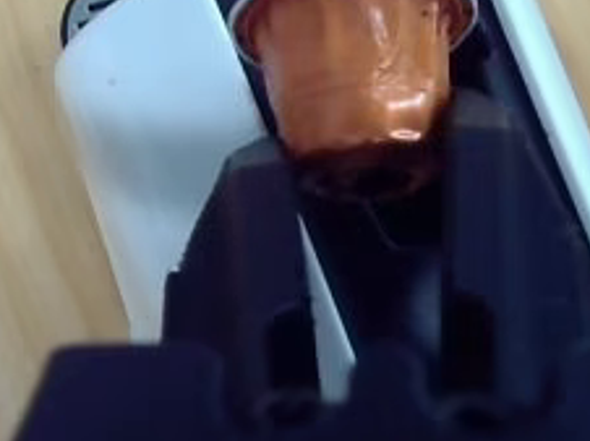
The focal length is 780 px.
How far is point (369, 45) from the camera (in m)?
0.110
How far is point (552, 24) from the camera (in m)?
0.407
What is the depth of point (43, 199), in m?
0.313
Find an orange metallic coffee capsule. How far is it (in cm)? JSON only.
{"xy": [353, 37], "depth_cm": 11.1}
